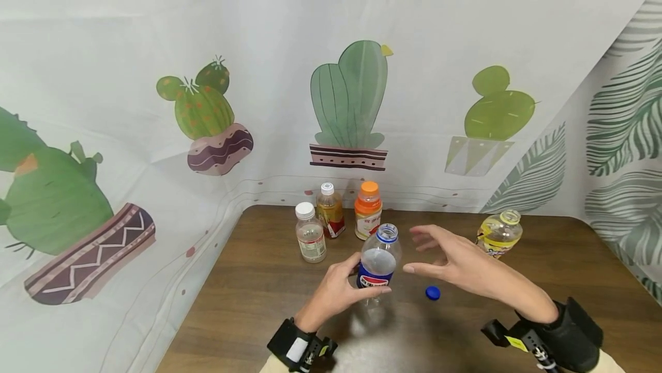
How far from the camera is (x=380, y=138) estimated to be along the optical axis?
0.56m

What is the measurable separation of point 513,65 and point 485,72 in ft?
0.13

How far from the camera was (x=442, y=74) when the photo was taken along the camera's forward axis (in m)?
0.44

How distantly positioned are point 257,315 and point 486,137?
2.121 feet

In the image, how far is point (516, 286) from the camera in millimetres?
291

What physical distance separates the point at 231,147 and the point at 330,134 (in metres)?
0.24

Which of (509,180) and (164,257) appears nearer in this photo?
(164,257)

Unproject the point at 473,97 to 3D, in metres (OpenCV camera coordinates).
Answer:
(0.259, -0.187, 0.468)

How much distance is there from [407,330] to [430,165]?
40.2 cm

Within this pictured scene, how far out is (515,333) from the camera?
0.30 meters

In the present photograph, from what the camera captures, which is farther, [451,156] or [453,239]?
[451,156]

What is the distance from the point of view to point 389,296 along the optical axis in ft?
1.83

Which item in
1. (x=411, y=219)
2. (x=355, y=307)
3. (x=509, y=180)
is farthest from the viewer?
(x=411, y=219)

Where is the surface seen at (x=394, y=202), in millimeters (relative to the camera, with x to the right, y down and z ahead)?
(172, 50, 724)

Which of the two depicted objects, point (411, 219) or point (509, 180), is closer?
point (509, 180)

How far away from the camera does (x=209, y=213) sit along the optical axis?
0.62m

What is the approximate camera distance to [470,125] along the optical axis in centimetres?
51.3

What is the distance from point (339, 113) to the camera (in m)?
0.53

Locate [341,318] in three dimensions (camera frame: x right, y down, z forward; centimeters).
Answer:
(1.1, 31.1, 52.9)

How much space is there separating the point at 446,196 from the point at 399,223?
0.19 metres

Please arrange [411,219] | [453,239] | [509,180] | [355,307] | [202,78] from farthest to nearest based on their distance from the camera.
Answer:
[411,219] → [509,180] → [355,307] → [202,78] → [453,239]

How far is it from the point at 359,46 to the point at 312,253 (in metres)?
0.49

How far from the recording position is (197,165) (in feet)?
1.80
